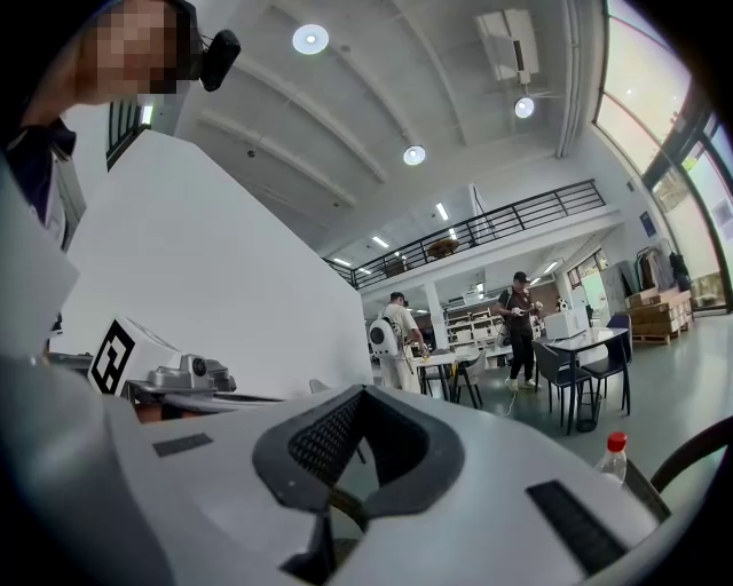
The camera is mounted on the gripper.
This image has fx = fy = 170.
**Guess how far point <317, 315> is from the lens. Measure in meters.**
Its depth is about 2.184 m.

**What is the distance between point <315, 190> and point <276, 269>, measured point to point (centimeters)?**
Around 423.8 cm.

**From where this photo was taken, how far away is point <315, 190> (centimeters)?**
Its depth is about 475.8 cm.

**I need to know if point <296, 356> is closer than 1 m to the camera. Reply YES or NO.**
NO

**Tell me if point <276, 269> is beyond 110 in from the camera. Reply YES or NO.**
NO

